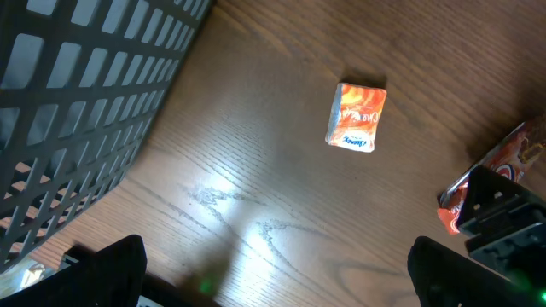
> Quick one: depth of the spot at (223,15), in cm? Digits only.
33.1
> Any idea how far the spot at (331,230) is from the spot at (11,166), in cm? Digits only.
33.6
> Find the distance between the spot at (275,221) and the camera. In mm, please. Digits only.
385
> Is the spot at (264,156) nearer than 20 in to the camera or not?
yes
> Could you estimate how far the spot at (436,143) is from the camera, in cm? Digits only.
34.5
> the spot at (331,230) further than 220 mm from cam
yes
